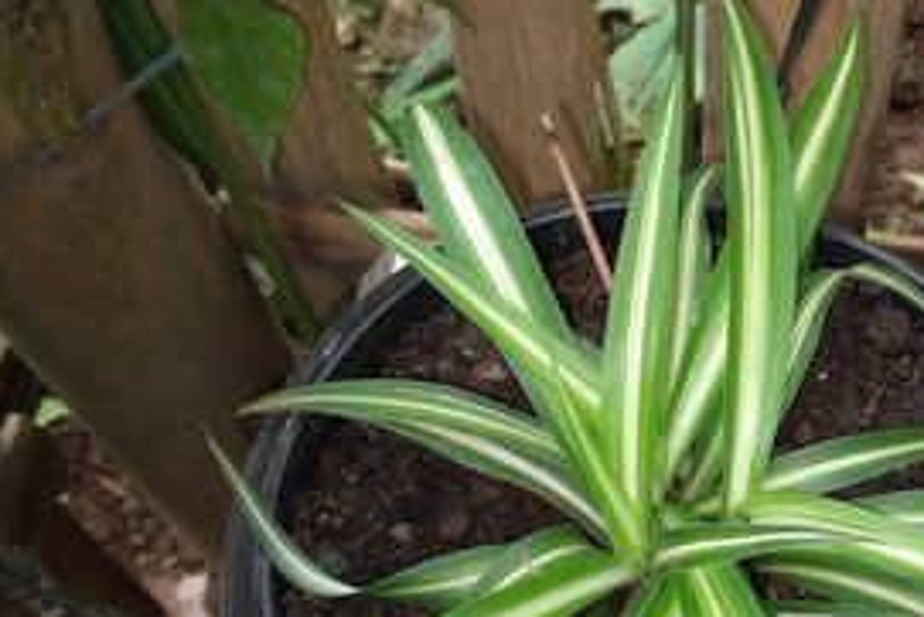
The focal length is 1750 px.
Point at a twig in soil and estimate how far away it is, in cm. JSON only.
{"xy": [577, 199], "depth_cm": 51.0}
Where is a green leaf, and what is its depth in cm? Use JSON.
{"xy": [646, 308], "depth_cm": 45.3}
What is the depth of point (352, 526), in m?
0.53
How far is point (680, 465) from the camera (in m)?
0.50
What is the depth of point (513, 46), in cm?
61.6
